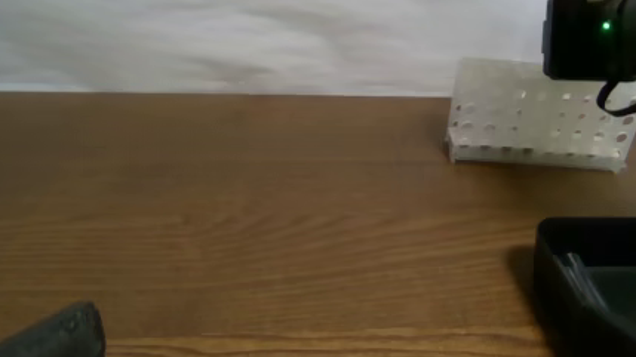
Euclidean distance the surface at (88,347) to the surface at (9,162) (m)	0.471
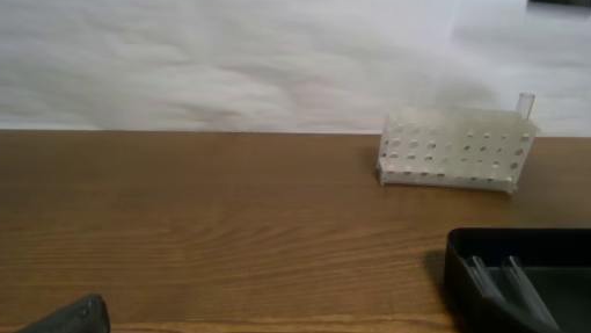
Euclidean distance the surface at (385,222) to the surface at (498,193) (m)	0.185
